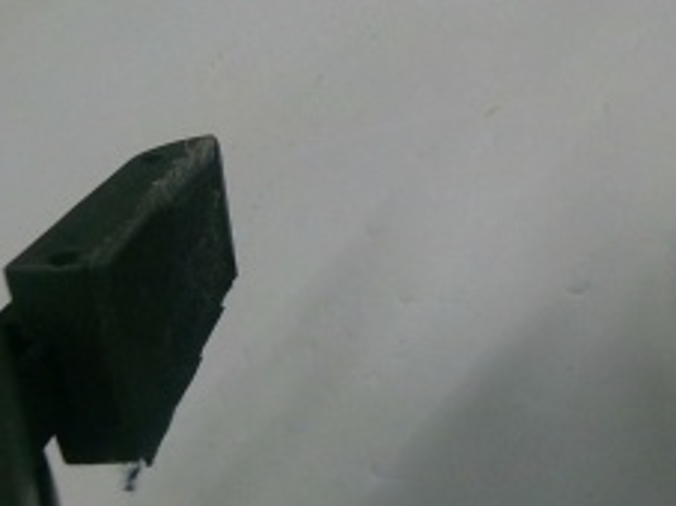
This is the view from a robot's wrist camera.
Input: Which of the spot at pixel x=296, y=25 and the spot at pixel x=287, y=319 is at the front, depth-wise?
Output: spot at pixel x=287, y=319
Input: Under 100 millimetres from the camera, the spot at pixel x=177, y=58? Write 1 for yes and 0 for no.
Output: 0
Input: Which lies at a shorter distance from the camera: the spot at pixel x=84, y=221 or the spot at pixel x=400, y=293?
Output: spot at pixel x=84, y=221
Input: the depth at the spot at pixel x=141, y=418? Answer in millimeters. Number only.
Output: 82
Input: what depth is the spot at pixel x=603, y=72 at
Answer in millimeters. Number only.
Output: 149
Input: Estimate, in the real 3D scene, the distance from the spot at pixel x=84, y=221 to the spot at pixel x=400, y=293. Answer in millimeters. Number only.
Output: 74
